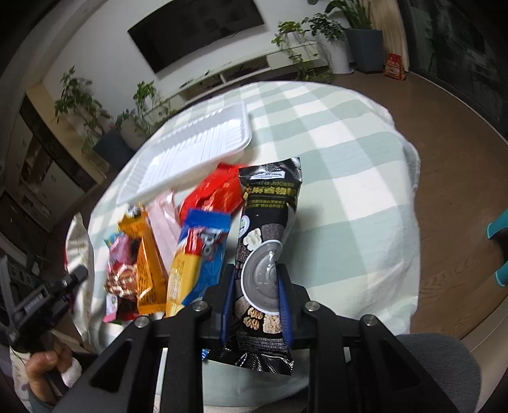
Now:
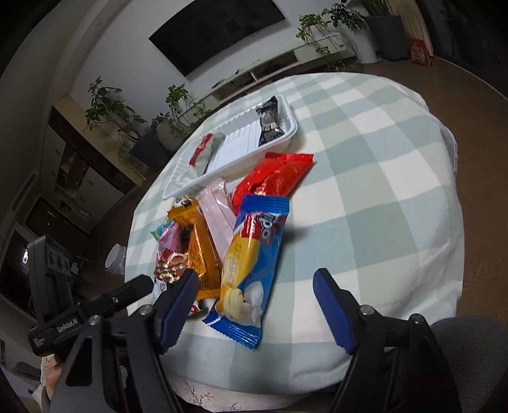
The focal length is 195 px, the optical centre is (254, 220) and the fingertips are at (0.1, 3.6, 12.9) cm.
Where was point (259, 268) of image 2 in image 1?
[201, 284]
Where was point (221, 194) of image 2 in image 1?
[168, 207]
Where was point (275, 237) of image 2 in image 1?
[217, 253]
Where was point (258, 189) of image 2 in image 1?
[206, 202]
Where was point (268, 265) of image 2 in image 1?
[211, 281]
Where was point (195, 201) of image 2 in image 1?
[145, 213]
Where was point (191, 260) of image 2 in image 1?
[139, 273]
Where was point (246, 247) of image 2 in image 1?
[189, 263]
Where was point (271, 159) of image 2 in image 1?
[222, 170]
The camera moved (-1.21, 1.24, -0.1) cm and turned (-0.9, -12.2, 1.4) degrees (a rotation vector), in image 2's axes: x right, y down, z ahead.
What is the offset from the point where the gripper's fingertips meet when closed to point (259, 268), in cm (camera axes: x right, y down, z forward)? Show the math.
Match in image 1: (201, 284)
Lens distortion: too large to triangulate
Depth ≈ 15.4 cm
Right of the camera = (x - centre x) × depth / focal length = (259 - 254) × 15.4 / 195 = 0.4 cm
Down from the camera = (y - centre y) × depth / focal length = (268 - 220) × 15.4 / 195 = 3.8 cm
From the fingertips = (right, down, depth) - fingertips = (0.4, 3.8, 15.4) - (0.1, 3.6, 12.9) = (0.3, 0.2, 2.5) cm
Is that point where the fingertips would close? no
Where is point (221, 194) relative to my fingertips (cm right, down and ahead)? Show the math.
Match in image 1: (168, 207)
Lens distortion: small
Corrected for the turn = (168, 207) rotated by (0.9, 12.2, -1.4) degrees = (214, 206)
Parallax in y = 206 - 194 = 12 px
Pixels from centre = 206 - 220 = -14 px
Depth = (focal length × move down - pixels from centre × move ahead) / parallax = (195 × 1.24 - (-14) × (-0.1)) / 12 = (241.8 - 1.4) / 12 = 240.4 / 12 = 20.0 cm
Right of the camera = (x - centre x) × depth / focal length = (221 - 254) × 20.0 / 195 = -3.4 cm
Down from the camera = (y - centre y) × depth / focal length = (194 - 220) × 20.0 / 195 = -2.7 cm
From the fingertips = (right, down, depth) - fingertips = (-3.4, -2.7, 20.0) - (0.1, 3.6, 12.9) = (-3.5, -6.3, 7.1) cm
Is that point where the fingertips would close? no
